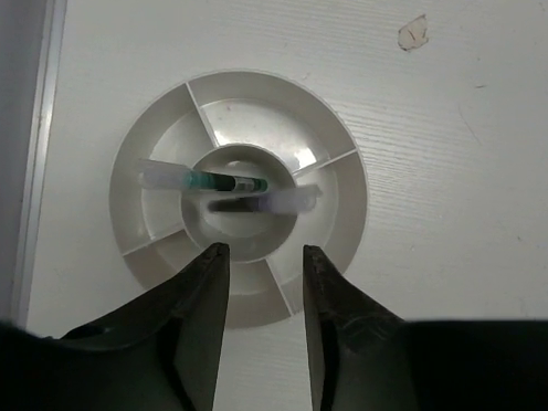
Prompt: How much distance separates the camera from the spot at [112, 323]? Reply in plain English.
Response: The camera is 82 mm from the spot at [112, 323].

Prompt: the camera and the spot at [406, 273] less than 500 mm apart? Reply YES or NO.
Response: YES

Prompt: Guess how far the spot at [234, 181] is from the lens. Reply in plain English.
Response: Roughly 241 mm from the viewpoint.

